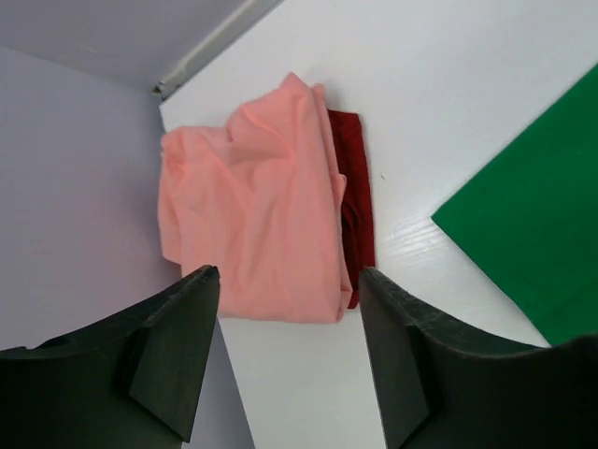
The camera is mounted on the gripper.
The z-distance from the camera to point (432,107) is 34.1 cm.
The z-distance from the camera to point (538,126) is 29.6 cm.
The z-distance from the camera to point (172,234) is 47.7 cm.
The z-distance from the camera to point (209,428) is 46.6 cm.
